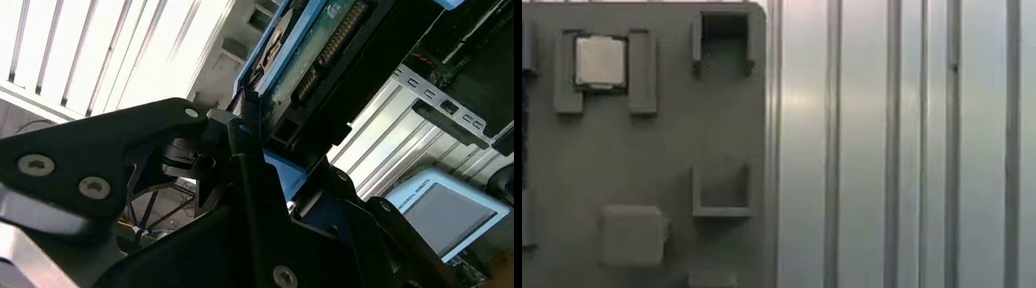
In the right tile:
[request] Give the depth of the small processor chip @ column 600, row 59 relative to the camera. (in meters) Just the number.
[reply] 0.468
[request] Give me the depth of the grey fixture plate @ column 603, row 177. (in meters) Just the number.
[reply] 0.475
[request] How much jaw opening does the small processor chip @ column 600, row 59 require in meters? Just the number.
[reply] 0.032
